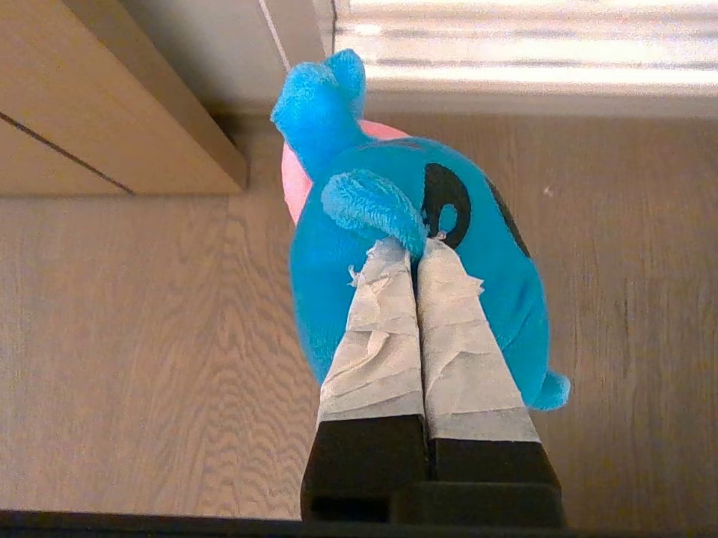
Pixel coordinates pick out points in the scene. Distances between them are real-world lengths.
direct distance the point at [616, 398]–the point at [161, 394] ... 22.5 in
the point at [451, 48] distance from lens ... 23.8 in
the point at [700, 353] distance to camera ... 23.2 in
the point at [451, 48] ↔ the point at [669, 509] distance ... 24.2 in
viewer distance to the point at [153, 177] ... 22.9 in
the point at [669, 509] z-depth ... 22.1 in
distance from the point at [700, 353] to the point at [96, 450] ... 30.3 in
